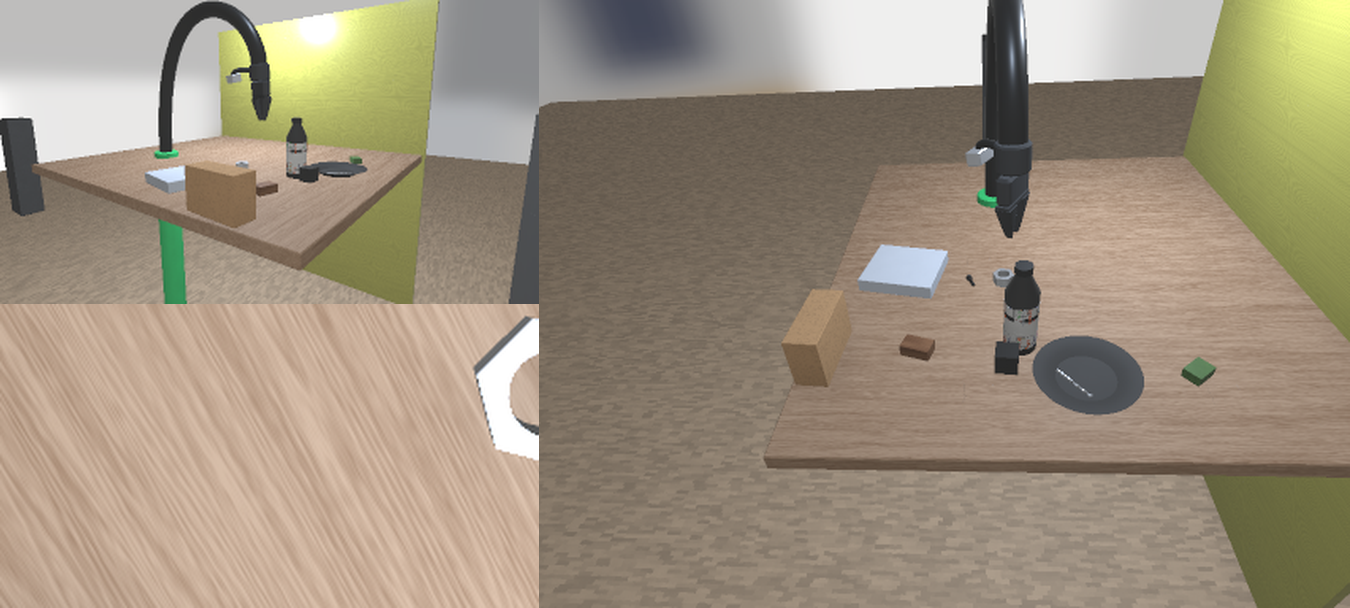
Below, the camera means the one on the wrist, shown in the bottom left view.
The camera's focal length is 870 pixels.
Camera distance of pixel (292,411), in inches? -> 10.7 inches.
Camera distance of pixel (61,407), in inches? -> 11.2 inches.
Camera distance of pixel (473,348), in inches? -> 10.2 inches.
